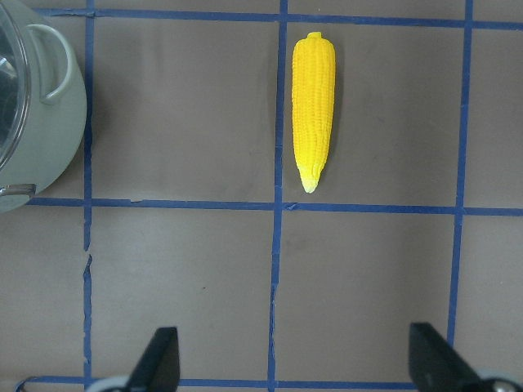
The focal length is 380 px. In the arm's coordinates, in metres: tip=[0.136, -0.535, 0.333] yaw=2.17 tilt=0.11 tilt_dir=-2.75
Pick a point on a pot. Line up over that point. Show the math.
Pot: at (42, 89)
Going straight down, the gripper lands at: (269, 241)
Error right in the image: about -0.215 m
Error up in the image: about 0.165 m
Image right, in the arm's axes = (cos(yaw), sin(yaw)) = (cos(2.17), sin(2.17)) = (-0.564, 0.826)
Image up, in the arm's axes = (-sin(yaw), cos(yaw)) = (-0.826, -0.564)
Move = error right * image right + error up * image up = -0.215 * (-0.564, 0.826) + 0.165 * (-0.826, -0.564) = (-0.015, -0.271) m
Target = tip + move = (0.136, -0.535) + (-0.015, -0.271) = (0.121, -0.806) m
Length of the move = sqrt((-0.015)^2 + (-0.271)^2) = 0.271 m
Lined up to begin with (within 0.02 m)? 0.271 >= 0.02, so no
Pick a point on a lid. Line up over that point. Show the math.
Lid: at (15, 55)
Going straight down, the gripper lands at: (269, 241)
Error right in the image: about -0.234 m
Error up in the image: about 0.193 m
Image right, in the arm's axes = (cos(yaw), sin(yaw)) = (cos(2.17), sin(2.17)) = (-0.564, 0.826)
Image up, in the arm's axes = (-sin(yaw), cos(yaw)) = (-0.826, -0.564)
Move = error right * image right + error up * image up = -0.234 * (-0.564, 0.826) + 0.193 * (-0.826, -0.564) = (-0.027, -0.302) m
Target = tip + move = (0.136, -0.535) + (-0.027, -0.302) = (0.109, -0.837) m
Length of the move = sqrt((-0.027)^2 + (-0.302)^2) = 0.303 m
Lined up to begin with (within 0.02 m)? 0.303 >= 0.02, so no
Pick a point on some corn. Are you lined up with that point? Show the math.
Corn: at (313, 56)
Going straight down, the gripper lands at: (269, 241)
Error right in the image: about 0.052 m
Error up in the image: about 0.219 m
Image right, in the arm's axes = (cos(yaw), sin(yaw)) = (cos(2.17), sin(2.17)) = (-0.564, 0.826)
Image up, in the arm's axes = (-sin(yaw), cos(yaw)) = (-0.826, -0.564)
Move = error right * image right + error up * image up = 0.052 * (-0.564, 0.826) + 0.219 * (-0.826, -0.564) = (-0.210, -0.081) m
Target = tip + move = (0.136, -0.535) + (-0.210, -0.081) = (-0.074, -0.616) m
Length of the move = sqrt((-0.210)^2 + (-0.081)^2) = 0.225 m
Lined up (within 0.02 m)? 0.225 >= 0.02, so no
